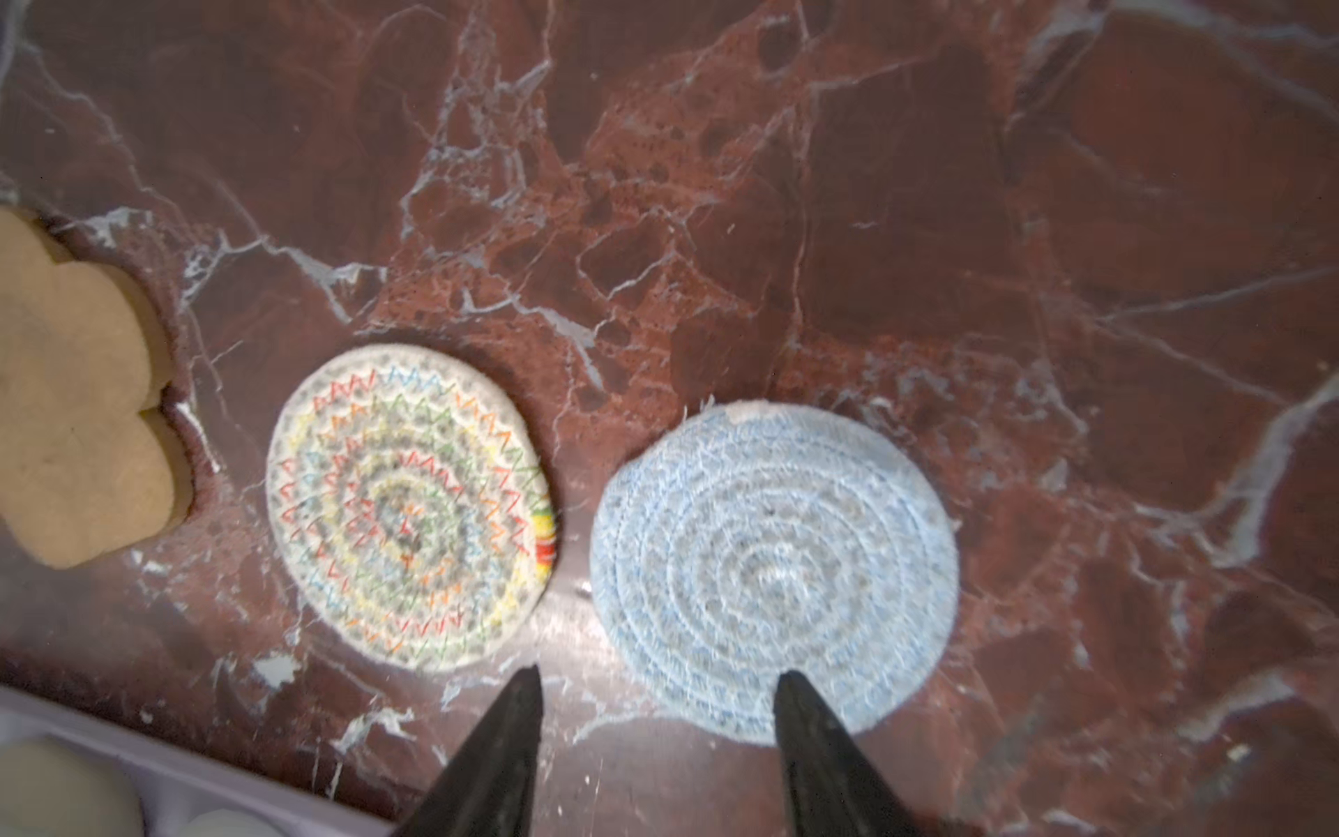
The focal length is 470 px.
Relative to the camera, the blue coaster sits at a depth of 14.3cm.
A grasp on the blue coaster requires a jaw opening of about 10.6cm.
